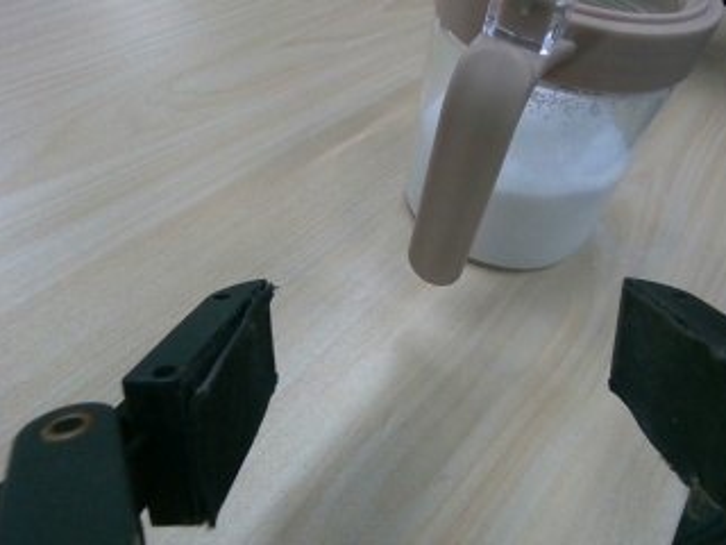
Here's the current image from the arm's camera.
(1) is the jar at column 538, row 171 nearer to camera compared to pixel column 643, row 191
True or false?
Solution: true
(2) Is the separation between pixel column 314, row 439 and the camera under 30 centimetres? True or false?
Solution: true
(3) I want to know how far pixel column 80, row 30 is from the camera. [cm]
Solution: 26.7
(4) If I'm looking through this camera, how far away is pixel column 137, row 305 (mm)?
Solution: 163
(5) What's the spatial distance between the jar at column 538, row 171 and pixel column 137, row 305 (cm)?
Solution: 13.3
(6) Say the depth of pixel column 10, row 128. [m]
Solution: 0.212
